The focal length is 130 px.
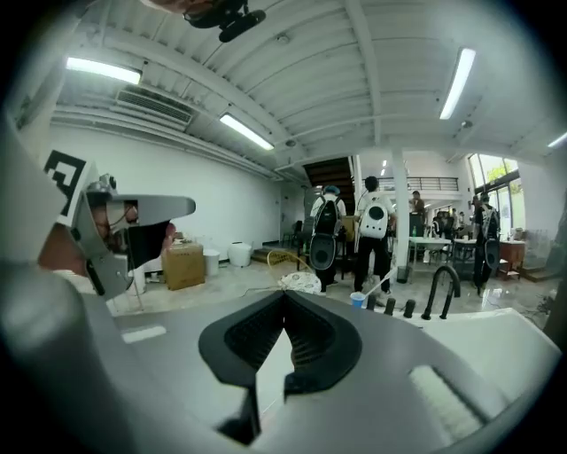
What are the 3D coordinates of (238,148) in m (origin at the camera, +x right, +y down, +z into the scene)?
(-1.124, -1.774, 2.792)

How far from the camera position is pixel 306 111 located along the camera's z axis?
174.6 cm

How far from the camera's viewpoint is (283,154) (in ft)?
10.440

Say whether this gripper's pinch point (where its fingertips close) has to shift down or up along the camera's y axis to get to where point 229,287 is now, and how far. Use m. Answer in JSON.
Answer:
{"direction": "down", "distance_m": 0.930}

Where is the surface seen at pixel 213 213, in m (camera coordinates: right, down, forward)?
(-1.596, -0.238, 2.678)

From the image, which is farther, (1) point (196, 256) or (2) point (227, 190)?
(2) point (227, 190)

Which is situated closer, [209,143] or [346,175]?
[209,143]

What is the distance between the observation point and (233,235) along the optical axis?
122.92 inches

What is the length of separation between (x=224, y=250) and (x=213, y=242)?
352 mm

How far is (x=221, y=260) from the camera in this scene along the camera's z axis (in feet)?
9.262

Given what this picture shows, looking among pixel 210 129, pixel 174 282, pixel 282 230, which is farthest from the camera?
pixel 282 230

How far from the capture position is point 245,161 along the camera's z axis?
113.59 inches

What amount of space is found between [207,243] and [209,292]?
113.2 cm

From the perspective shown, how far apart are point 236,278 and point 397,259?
286.7 centimetres

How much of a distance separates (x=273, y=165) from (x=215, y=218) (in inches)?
87.63

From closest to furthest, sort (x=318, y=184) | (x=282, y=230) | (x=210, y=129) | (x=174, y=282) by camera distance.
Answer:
(x=174, y=282), (x=210, y=129), (x=318, y=184), (x=282, y=230)

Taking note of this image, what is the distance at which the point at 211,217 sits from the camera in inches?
104.39

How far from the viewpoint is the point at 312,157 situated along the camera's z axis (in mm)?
2872

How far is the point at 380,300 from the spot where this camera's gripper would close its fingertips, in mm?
2125

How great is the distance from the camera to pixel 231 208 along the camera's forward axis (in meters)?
3.077

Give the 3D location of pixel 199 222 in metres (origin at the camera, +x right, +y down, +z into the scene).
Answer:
(-1.766, -0.043, 2.437)

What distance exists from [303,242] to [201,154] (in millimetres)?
3003

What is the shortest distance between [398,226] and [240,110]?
3328mm

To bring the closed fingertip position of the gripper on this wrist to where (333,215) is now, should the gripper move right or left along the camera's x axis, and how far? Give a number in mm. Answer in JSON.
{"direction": "right", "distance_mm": 595}

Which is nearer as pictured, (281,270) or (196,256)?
(196,256)

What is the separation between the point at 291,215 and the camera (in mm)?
5039

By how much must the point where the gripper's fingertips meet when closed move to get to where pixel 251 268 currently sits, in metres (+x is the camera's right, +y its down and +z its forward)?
(-0.763, 0.900, 2.656)
